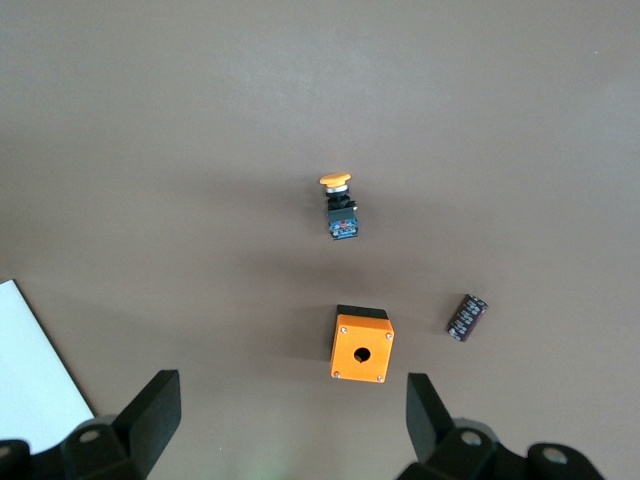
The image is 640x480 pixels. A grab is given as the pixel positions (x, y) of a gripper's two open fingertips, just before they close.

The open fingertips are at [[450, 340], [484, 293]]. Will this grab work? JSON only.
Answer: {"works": true}

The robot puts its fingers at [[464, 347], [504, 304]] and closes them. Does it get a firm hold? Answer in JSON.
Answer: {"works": false, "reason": "misses"}

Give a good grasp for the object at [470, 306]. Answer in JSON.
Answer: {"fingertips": [[445, 306], [481, 326]]}

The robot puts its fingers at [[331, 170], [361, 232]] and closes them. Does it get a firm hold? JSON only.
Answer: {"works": true}

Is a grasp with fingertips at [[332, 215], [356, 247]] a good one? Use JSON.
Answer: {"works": false, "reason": "finger_hits_object"}

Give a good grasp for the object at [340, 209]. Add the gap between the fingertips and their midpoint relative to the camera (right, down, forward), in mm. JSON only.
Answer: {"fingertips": [[318, 209], [362, 200]], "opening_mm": 57, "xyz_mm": [24, -47, 502]}

